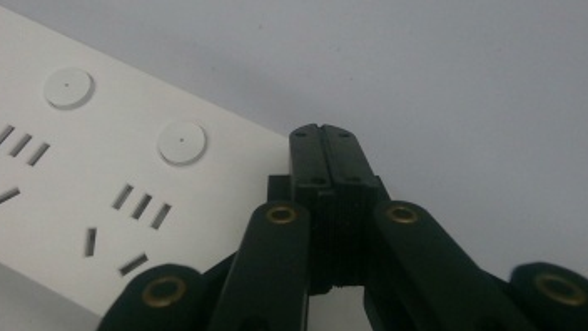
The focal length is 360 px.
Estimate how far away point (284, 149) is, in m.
0.112
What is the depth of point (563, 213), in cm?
14.8
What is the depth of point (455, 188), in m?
0.148
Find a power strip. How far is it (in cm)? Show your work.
Position in the image: (96, 174)
Endpoints: (15, 270), (112, 59)
Size in the image = √((112 - 15)² + (270 - 59)²) = 232 px
Real size ≈ 6.8 cm
Distance = focal length · real size / size in the image = 360 · 6.8 / 232 = 10.6 cm
